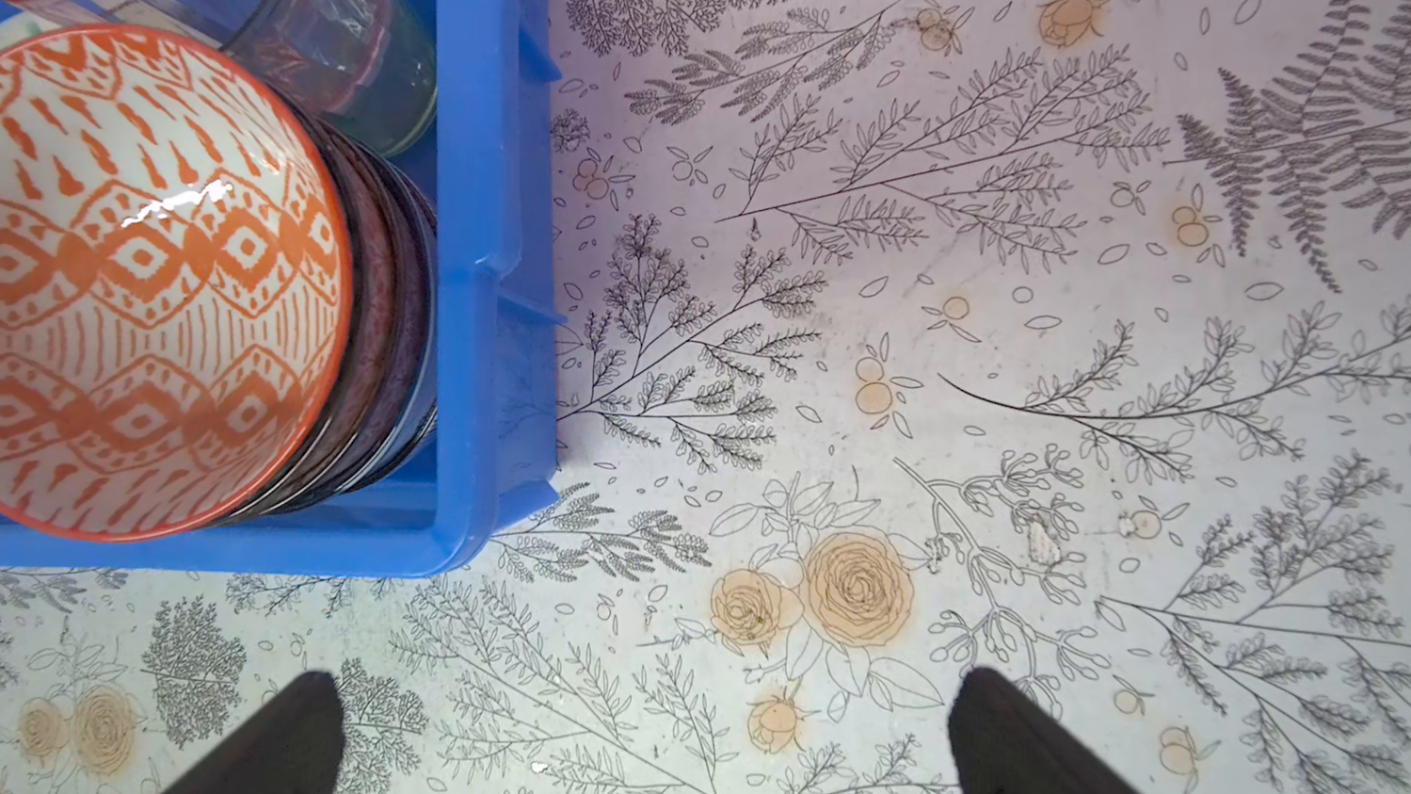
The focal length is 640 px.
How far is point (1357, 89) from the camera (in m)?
0.211
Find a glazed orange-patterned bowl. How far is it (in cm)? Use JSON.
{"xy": [114, 286], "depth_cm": 19.5}
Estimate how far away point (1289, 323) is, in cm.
21.0
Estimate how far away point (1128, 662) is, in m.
0.212
